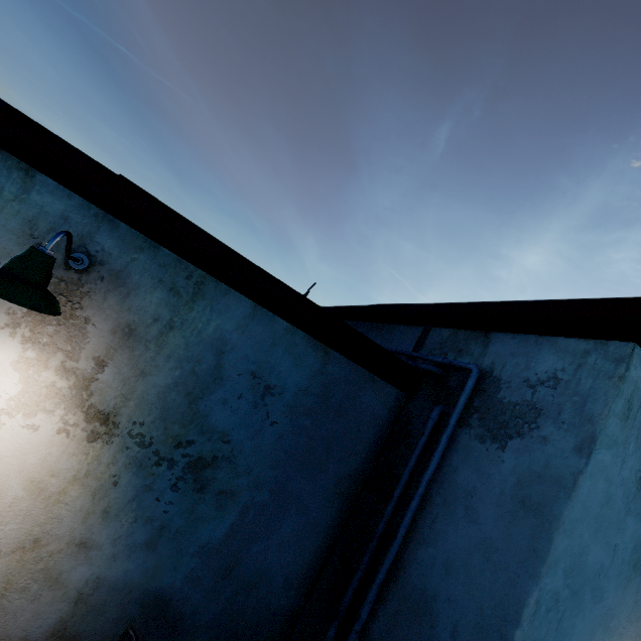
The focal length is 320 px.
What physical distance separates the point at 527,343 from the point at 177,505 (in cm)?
300

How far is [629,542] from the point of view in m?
1.94

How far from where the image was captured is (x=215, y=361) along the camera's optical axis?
2.61 m

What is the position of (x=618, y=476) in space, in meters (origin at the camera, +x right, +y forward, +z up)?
(1.73, 1.88, -0.91)

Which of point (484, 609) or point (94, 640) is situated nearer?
point (484, 609)

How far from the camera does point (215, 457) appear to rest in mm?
2628

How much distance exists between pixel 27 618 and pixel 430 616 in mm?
2734

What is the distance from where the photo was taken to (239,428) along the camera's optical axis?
8.82 feet

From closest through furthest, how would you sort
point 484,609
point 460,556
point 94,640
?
point 484,609, point 460,556, point 94,640

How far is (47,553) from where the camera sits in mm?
2253

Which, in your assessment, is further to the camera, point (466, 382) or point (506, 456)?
point (466, 382)

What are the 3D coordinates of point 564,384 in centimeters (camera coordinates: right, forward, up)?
(158, 210, -42)

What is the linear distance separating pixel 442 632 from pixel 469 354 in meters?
1.94

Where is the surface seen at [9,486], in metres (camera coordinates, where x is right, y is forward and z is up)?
(-2.10, 2.17, -1.12)

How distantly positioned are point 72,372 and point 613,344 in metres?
3.57

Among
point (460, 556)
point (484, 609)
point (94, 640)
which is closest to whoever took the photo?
point (484, 609)

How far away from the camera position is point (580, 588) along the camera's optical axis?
179cm

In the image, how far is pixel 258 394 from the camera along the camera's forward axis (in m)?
2.74

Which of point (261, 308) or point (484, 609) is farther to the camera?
point (261, 308)

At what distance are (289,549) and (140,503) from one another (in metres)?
1.34

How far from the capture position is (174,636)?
2559mm

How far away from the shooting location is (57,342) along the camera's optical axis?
2237 mm

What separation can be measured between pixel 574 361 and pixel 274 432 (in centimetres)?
229
